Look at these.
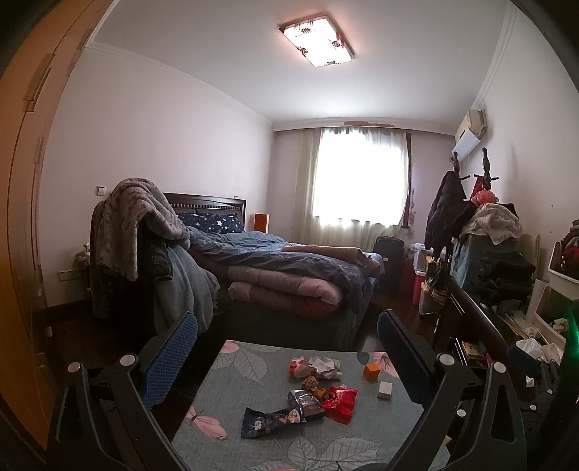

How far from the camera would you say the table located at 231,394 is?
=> around 1.5 feet
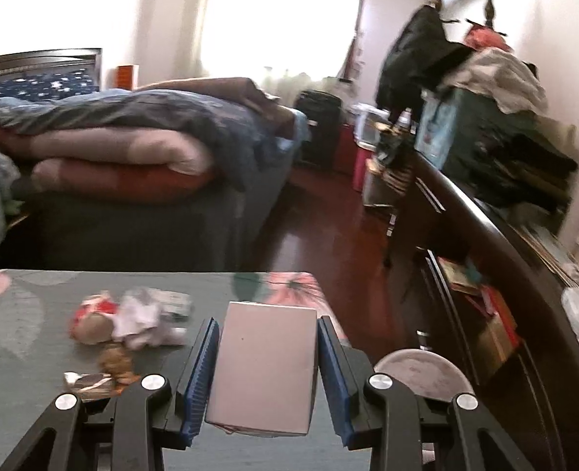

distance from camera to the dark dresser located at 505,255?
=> around 1.8 feet
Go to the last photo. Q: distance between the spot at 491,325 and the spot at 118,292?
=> around 3.0 feet
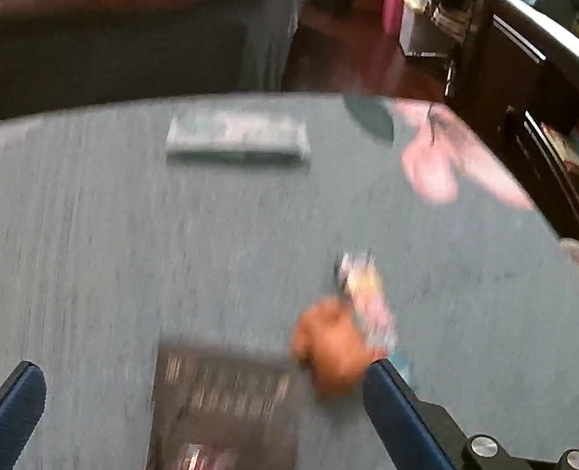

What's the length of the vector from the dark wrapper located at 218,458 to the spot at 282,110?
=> around 0.9 feet
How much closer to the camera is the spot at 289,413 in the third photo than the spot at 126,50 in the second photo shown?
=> 7.8 feet
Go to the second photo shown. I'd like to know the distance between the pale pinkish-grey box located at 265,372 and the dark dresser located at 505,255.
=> around 2.2 feet
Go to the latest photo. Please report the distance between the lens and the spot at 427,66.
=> around 6.2 feet
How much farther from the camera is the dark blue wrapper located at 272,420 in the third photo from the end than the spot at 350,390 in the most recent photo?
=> 0.7 feet
